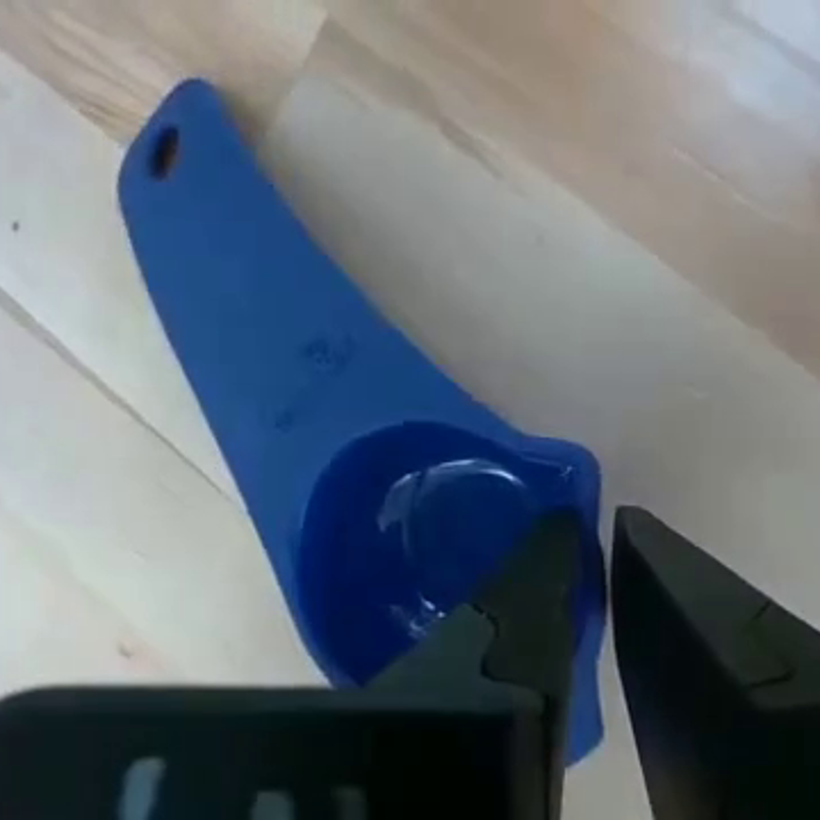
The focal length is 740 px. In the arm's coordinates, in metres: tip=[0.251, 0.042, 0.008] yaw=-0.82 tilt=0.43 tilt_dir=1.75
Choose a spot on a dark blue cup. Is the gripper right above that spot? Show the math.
Dark blue cup: at (381, 529)
Where the gripper would land: (622, 513)
Gap right in the picture ≈ -0.034 m
Gap up in the picture ≈ -0.001 m
Picture right, in the arm's axes = (cos(yaw), sin(yaw)) = (cos(-0.82), sin(-0.82)) = (0.682, -0.731)
Picture up, in the arm's axes = (-sin(yaw), cos(yaw)) = (0.731, 0.682)
Move = gap right * picture right + gap up * picture up = -0.034 * (0.682, -0.731) + (-0.001) * (0.731, 0.682) = (-0.024, 0.024) m
Target = tip + move = (0.251, 0.042) + (-0.024, 0.024) = (0.227, 0.066) m
Distance to move = sqrt((-0.024)^2 + 0.024^2) = 0.034 m
Lined up (within 0.02 m)? 0.034 >= 0.02, so no
